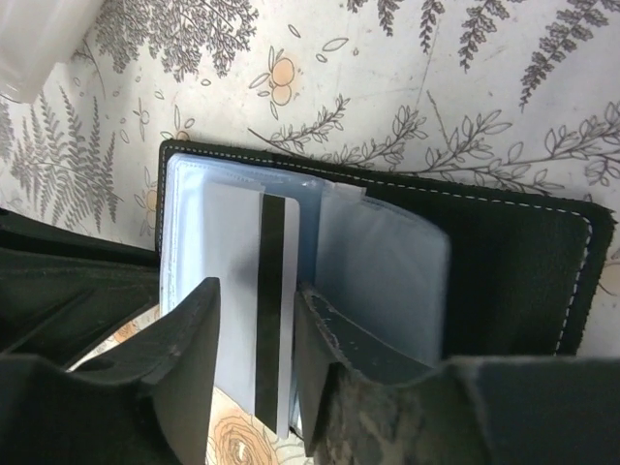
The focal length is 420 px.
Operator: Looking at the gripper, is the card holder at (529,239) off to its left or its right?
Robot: right
